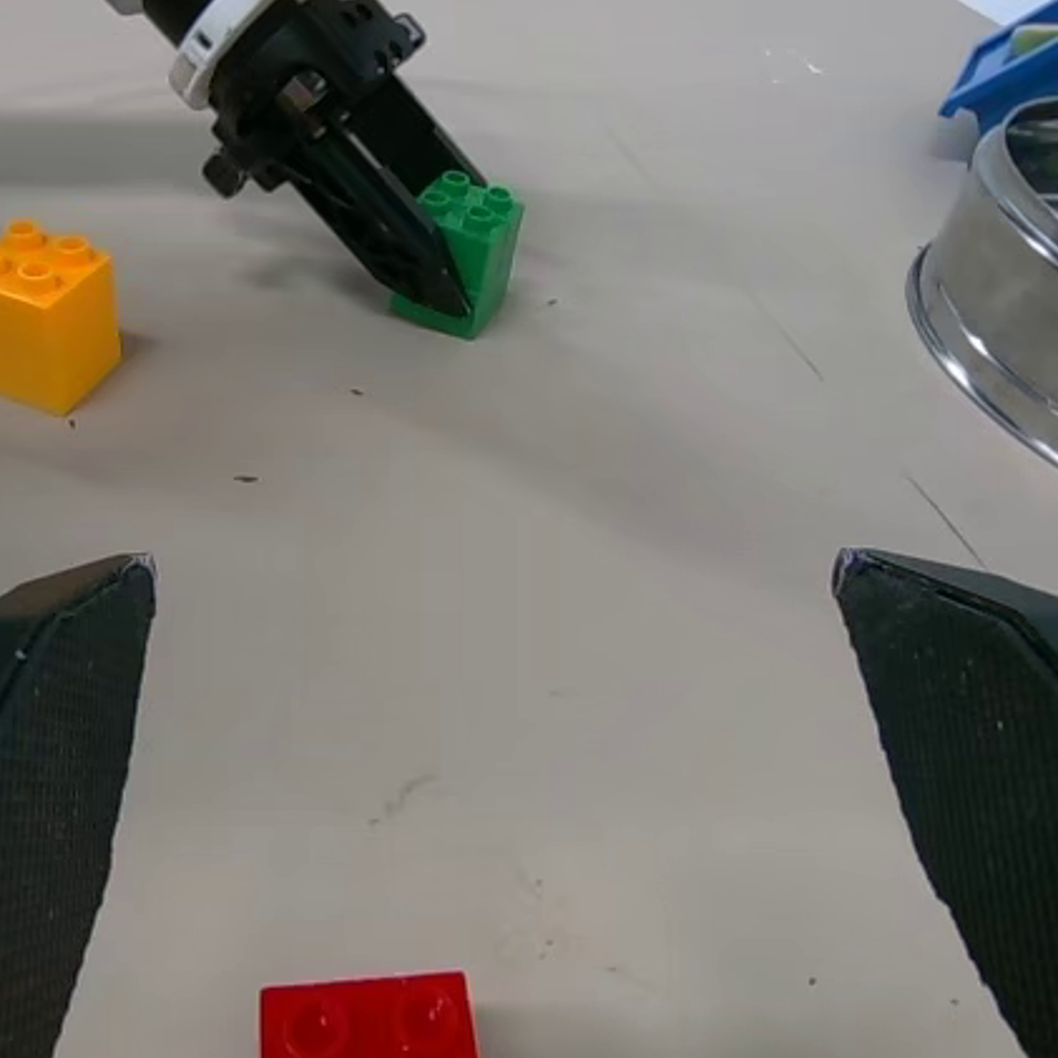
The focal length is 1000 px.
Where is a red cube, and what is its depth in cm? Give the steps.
Position in the image: (370, 1029)
Opposite edges: (260, 1025), (473, 1025)
Span in pixels = 473 - 260 = 213 px
Actual span: about 3.1 cm
Depth = focal length * actual span / span in pixels = 1000 * 3.1 / 213 = 14.6 cm
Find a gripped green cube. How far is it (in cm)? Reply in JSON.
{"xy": [468, 250], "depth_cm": 31.0}
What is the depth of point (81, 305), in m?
0.265
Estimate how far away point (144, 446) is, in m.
0.267
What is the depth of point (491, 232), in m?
0.311
